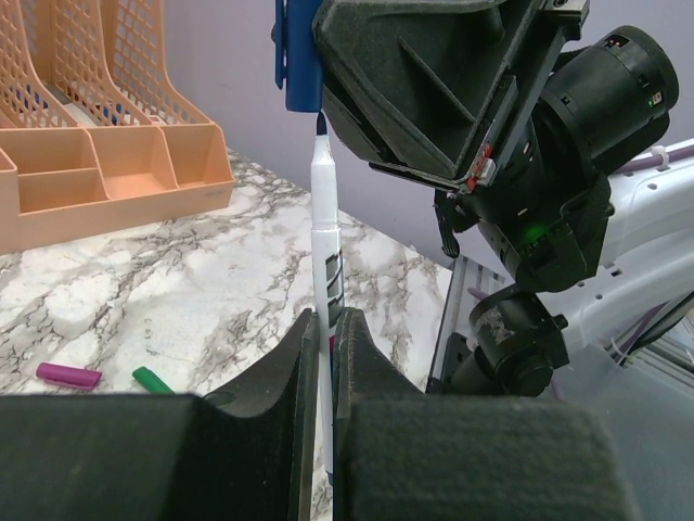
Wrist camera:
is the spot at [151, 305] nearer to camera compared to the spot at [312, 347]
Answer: nope
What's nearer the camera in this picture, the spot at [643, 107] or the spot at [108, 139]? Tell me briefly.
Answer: I'd say the spot at [643, 107].
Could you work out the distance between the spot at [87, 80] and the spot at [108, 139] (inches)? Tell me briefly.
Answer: Around 6.6 inches, point to point.
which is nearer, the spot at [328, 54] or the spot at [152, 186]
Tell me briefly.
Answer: The spot at [328, 54] is closer.
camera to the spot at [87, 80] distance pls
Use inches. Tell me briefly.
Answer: It's about 21.6 inches away.
